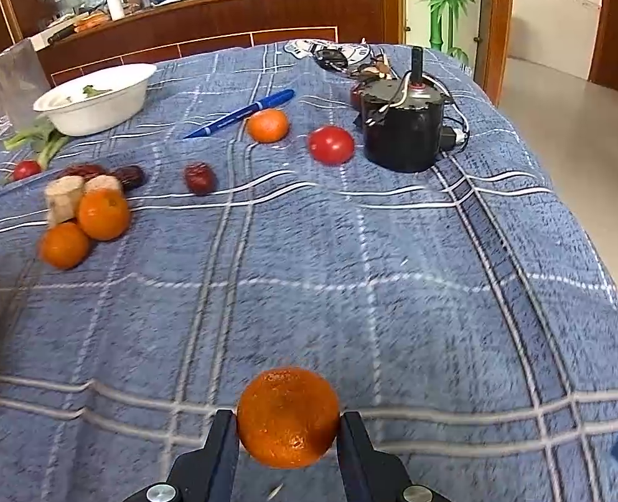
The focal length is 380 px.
does the camera sit more than 20in from the black motor @ (403,132)
Return a boolean. Answer: false
Give me the direct distance from the orange mandarin @ (289,417) to the spot at pixel (470,21). Answer in inches. Number only. Answer: 42.2
Give me the direct distance from the black motor @ (403,132) to the blue pen @ (271,101). Answer in inches. Number only. Answer: 6.8
closer one? the blue pen @ (271,101) / the orange mandarin @ (289,417) Answer: orange mandarin
Which of these is closer to the viewer: the spot at pixel (74,236) or the spot at pixel (424,335)? Answer: spot at pixel (424,335)
Please identify which of the spot at pixel (574,96) and the spot at pixel (161,492) is nearest the camera. Answer: spot at pixel (161,492)
I'm wondering how far the spot at pixel (574,96) is from the spot at pixel (161,492). Answer in inches. Number only. Answer: 154.4
Checking: how far is the spot at pixel (419,73) from my camera right now? Answer in inches. Number only. Answer: 9.4
